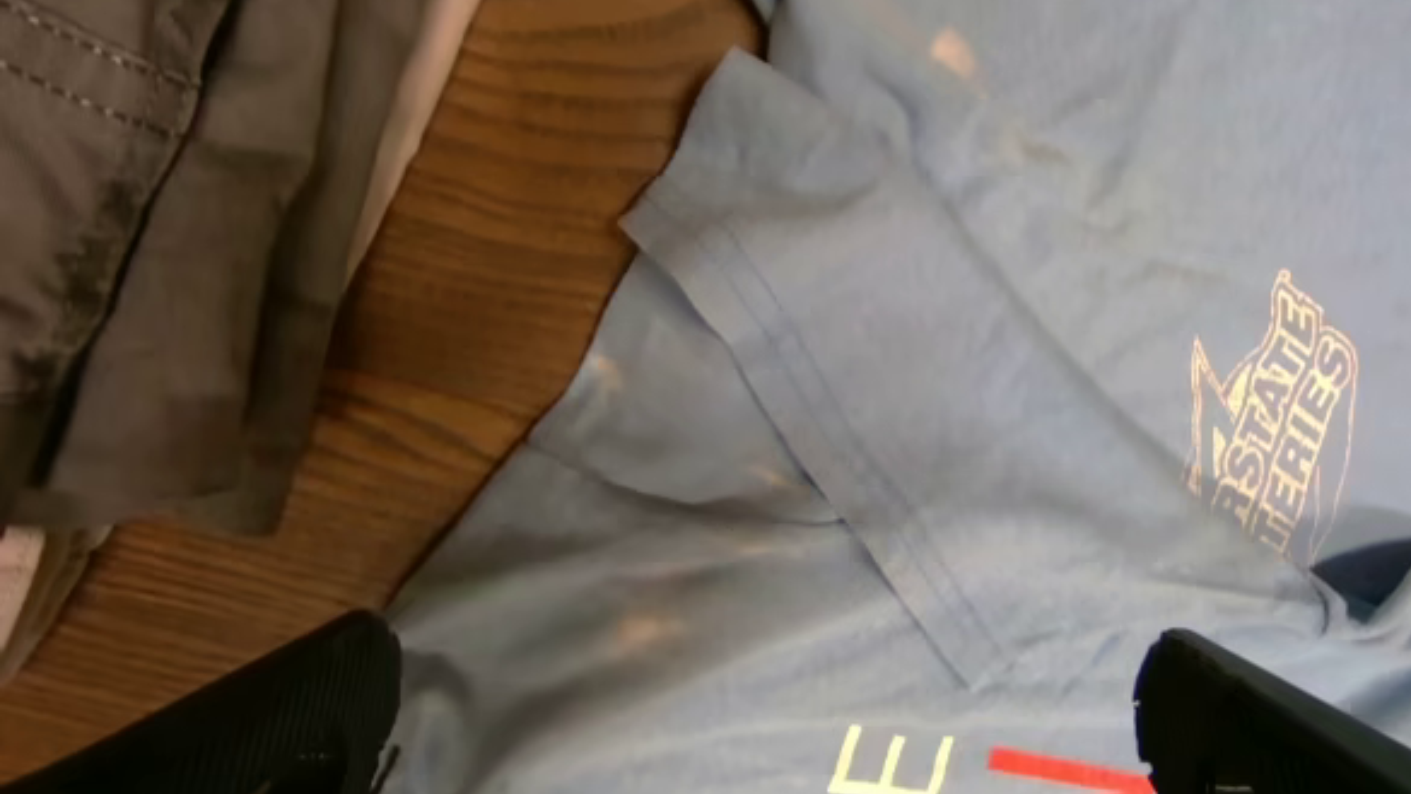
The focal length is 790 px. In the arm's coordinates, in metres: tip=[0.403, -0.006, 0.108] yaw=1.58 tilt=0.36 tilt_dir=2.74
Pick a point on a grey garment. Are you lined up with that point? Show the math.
Grey garment: at (179, 430)
Spot straight below the gripper: (706, 452)
Offset right in the image ≈ -0.093 m
Offset up in the image ≈ 0.020 m
Image right, in the arm's axes = (cos(yaw), sin(yaw)) = (cos(1.58), sin(1.58)) = (-0.009, 1.000)
Image up, in the arm's axes = (-sin(yaw), cos(yaw)) = (-1.000, -0.009)
Move = offset right × image right + offset up × image up = -0.093 × (-0.009, 1.000) + 0.020 × (-1.000, -0.009) = (-0.019, -0.093) m
Goal = tip + move = (0.403, -0.006) + (-0.019, -0.093) = (0.384, -0.099) m
Length of the move = √((-0.019)² + (-0.093)²) = 0.095 m
Lined up (within 0.02 m)? 0.095 ≥ 0.02, so no
